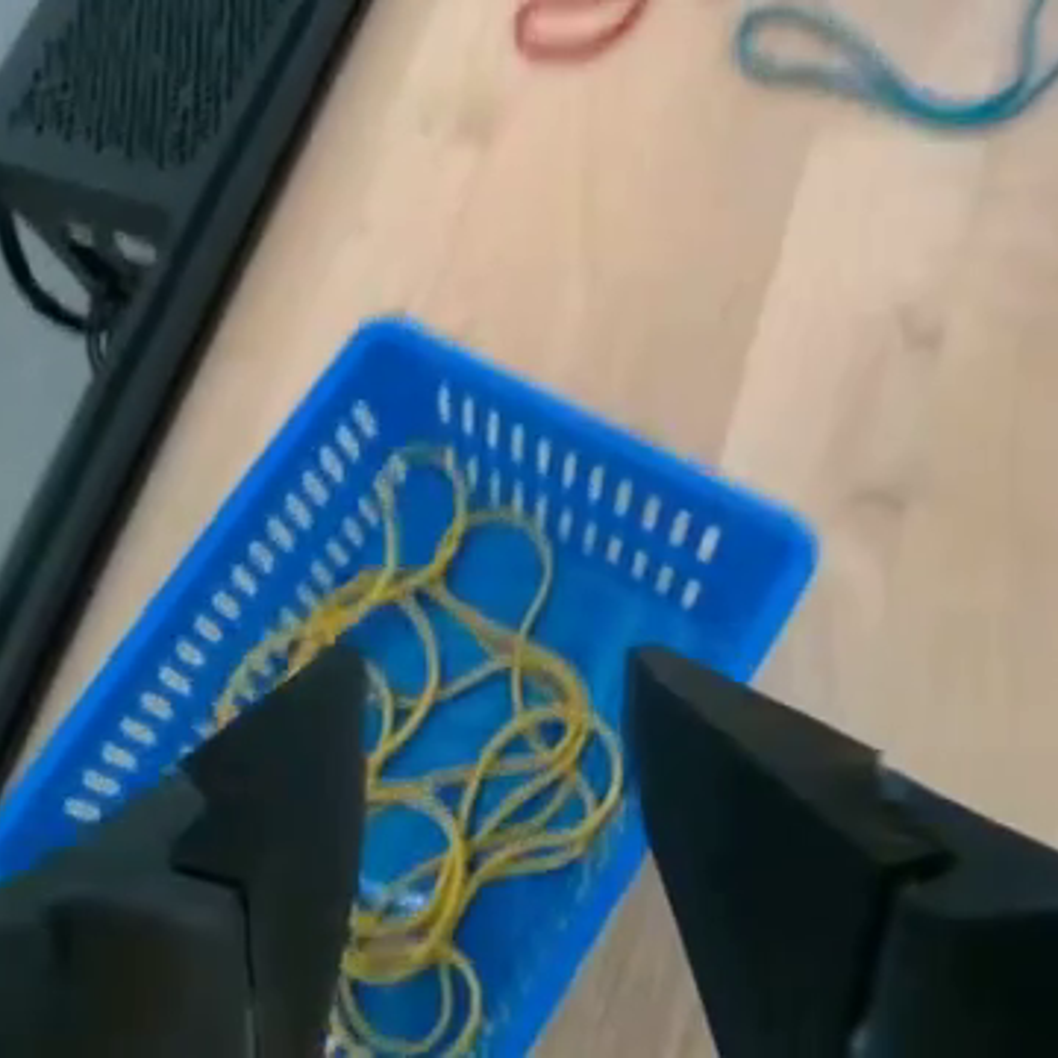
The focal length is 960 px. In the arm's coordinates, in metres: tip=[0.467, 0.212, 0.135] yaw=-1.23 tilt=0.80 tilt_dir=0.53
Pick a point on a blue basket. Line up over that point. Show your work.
Blue basket: at (683, 556)
Going straight down, the gripper lands at: (566, 840)
Gap right in the picture ≈ 0.032 m
Gap up in the picture ≈ 0.058 m
Picture right, in the arm's axes = (cos(yaw), sin(yaw)) = (cos(-1.23), sin(-1.23)) = (0.334, -0.942)
Picture up, in the arm's axes = (-sin(yaw), cos(yaw)) = (0.942, 0.334)
Move = gap right × picture right + gap up × picture up = 0.032 × (0.334, -0.942) + 0.058 × (0.942, 0.334) = (0.065, -0.011) m
New position = tip + move = (0.467, 0.212) + (0.065, -0.011) = (0.532, 0.201) m
Length of the move = √(0.065² + (-0.011)²) = 0.066 m
Lined up before moving (within 0.02 m)? 0.066 ≥ 0.02, so no
